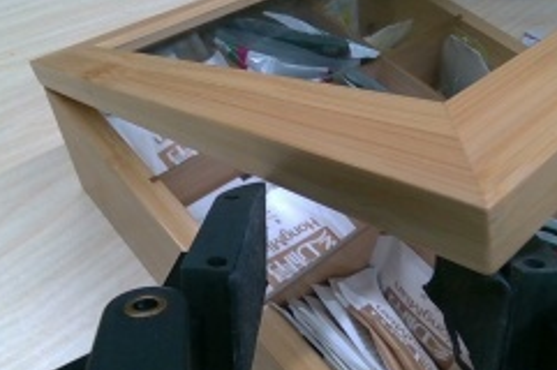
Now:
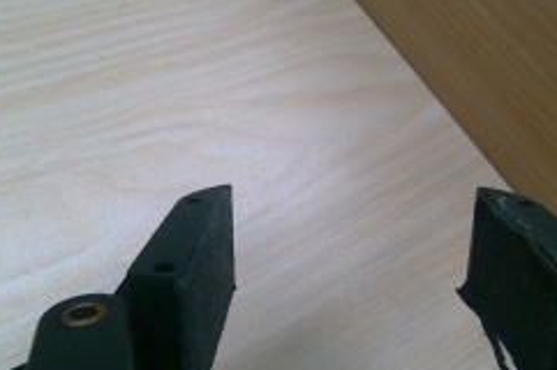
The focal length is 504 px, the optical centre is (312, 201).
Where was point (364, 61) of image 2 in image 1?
hidden
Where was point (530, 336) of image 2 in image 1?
on the gripper
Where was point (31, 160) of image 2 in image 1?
out of view
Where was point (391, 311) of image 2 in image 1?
out of view
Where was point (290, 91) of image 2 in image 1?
out of view
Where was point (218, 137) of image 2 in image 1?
out of view
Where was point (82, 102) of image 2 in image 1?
out of view
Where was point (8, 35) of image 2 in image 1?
out of view
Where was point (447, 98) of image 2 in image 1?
hidden
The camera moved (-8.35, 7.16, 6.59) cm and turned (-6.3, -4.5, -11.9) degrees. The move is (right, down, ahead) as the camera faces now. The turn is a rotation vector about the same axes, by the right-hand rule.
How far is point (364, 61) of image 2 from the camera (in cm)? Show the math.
In image 1: hidden, so can't triangulate
Depth ≈ 18.4 cm
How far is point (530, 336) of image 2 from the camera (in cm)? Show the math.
In image 1: it moves with the camera, so can't triangulate
Depth ≈ 7.9 cm
